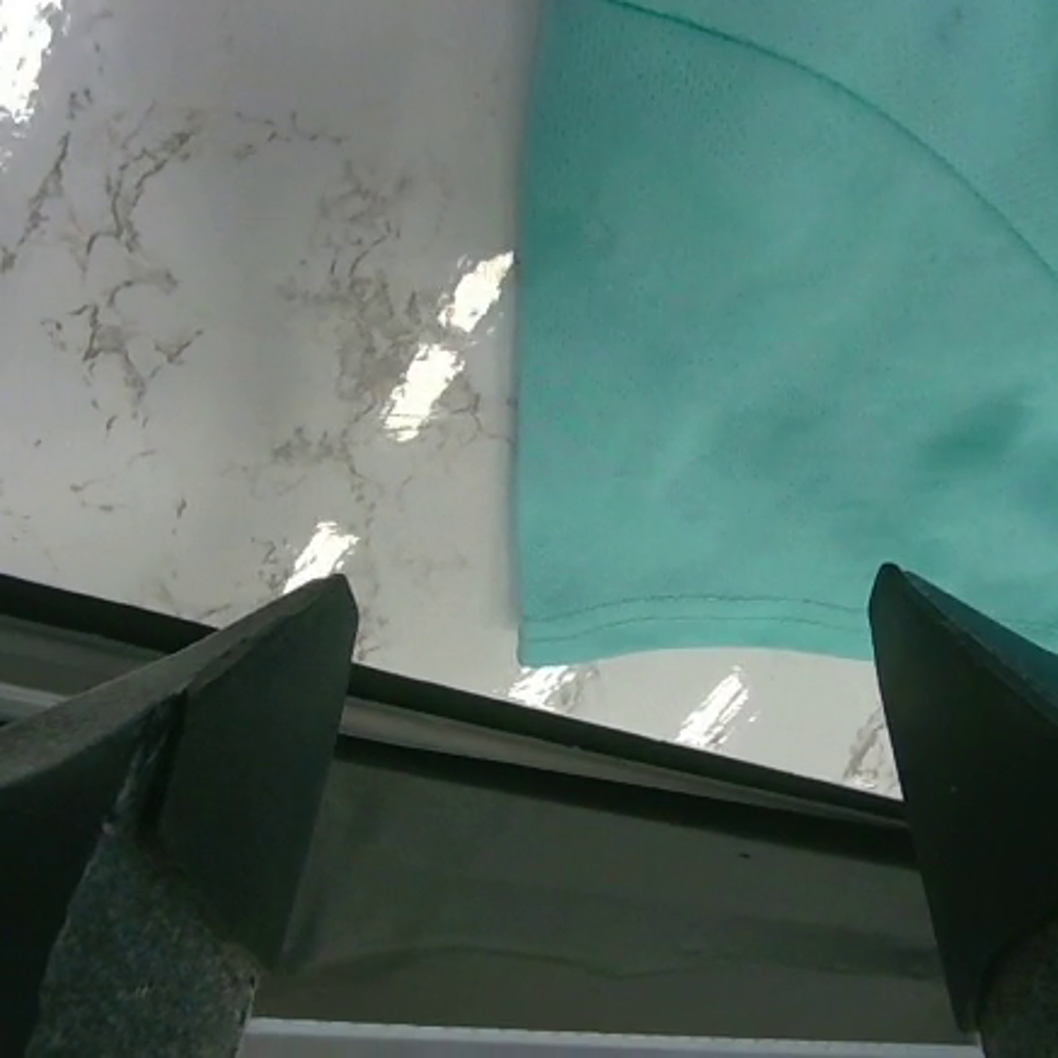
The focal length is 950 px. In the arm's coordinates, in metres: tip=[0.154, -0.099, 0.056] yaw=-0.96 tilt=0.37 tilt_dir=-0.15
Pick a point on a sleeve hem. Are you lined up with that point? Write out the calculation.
Sleeve hem: pixel (846, 599)
Going straight down, the gripper lands at: (543, 436)
Error right in the picture ≈ 0.075 m
Error up in the picture ≈ -0.062 m
Picture right, in the arm's axes = (cos(yaw), sin(yaw)) = (cos(-0.96), sin(-0.96)) = (0.574, -0.819)
Picture up, in the arm's axes = (-sin(yaw), cos(yaw)) = (0.819, 0.574)
Move = error right × picture right + error up × picture up = 0.075 × (0.574, -0.819) + (-0.062) × (0.819, 0.574) = (-0.008, -0.097) m
New position = tip + move = (0.154, -0.099) + (-0.008, -0.097) = (0.146, -0.196) m
Distance to move = √((-0.008)² + (-0.097)²) = 0.097 m
Lined up (within 0.02 m)? 0.097 ≥ 0.02, so no
